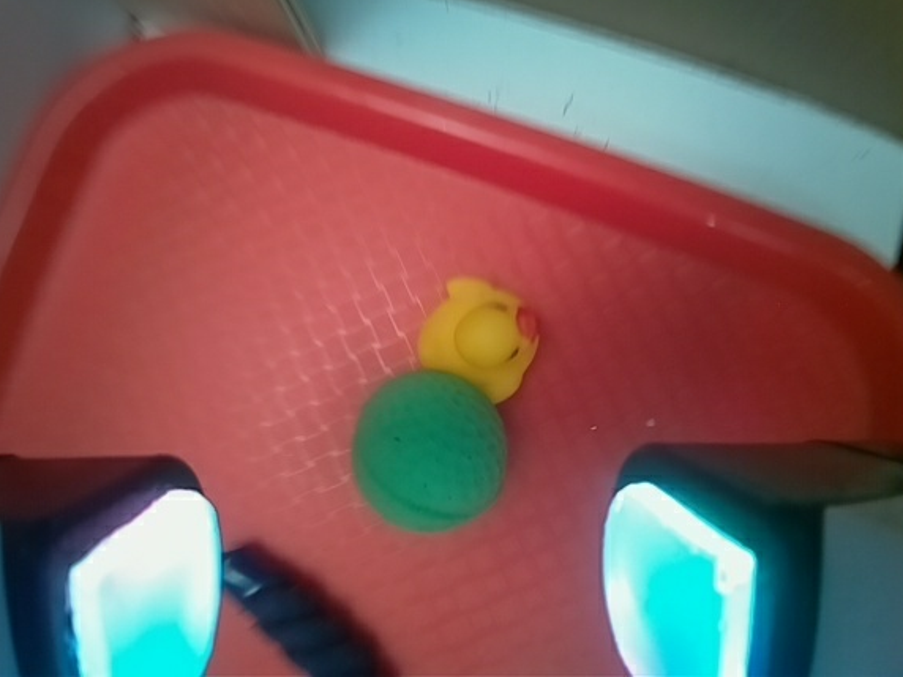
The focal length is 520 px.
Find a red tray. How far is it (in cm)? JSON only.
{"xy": [237, 220], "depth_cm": 17.3}
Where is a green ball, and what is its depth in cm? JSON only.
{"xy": [430, 439], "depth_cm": 12.5}
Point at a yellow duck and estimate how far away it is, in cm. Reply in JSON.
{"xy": [479, 338], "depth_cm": 13.3}
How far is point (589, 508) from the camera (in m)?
0.152
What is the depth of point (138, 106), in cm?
17.9
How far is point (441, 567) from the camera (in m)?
0.156
